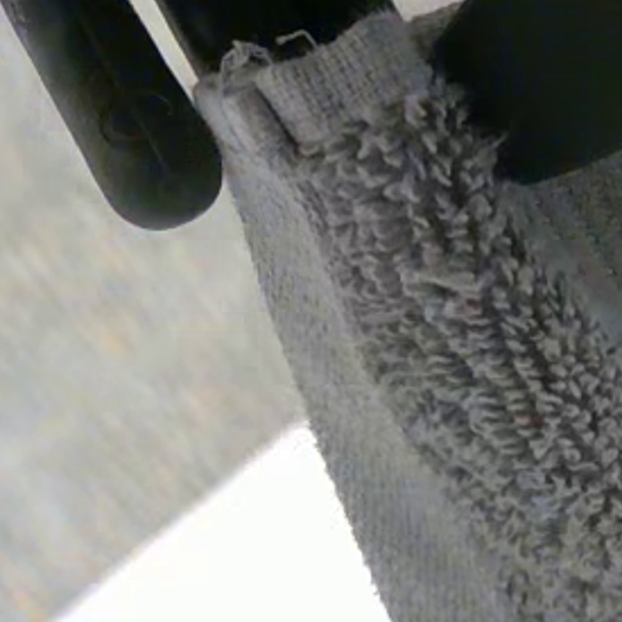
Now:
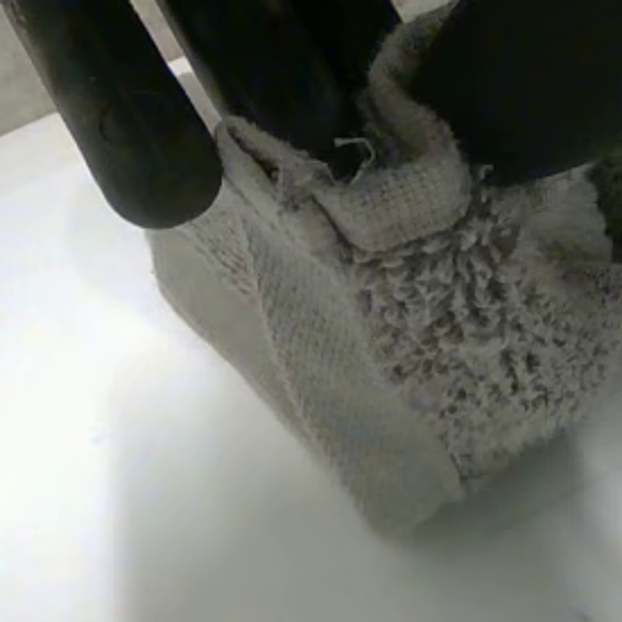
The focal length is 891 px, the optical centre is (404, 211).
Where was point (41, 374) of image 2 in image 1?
out of view
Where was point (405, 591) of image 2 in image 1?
out of view
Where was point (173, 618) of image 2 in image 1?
out of view
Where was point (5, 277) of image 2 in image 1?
out of view
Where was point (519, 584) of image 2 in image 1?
out of view
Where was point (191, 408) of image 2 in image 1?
out of view
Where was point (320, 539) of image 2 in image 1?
out of view
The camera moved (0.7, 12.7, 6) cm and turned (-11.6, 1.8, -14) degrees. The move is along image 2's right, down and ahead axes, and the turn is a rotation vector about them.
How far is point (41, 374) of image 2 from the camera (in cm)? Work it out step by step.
Match in image 1: out of view, so can't triangulate
Estimated depth ~ 29.7 cm
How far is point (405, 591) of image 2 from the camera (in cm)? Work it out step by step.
Match in image 1: out of view, so can't triangulate
Estimated depth ~ 16.2 cm
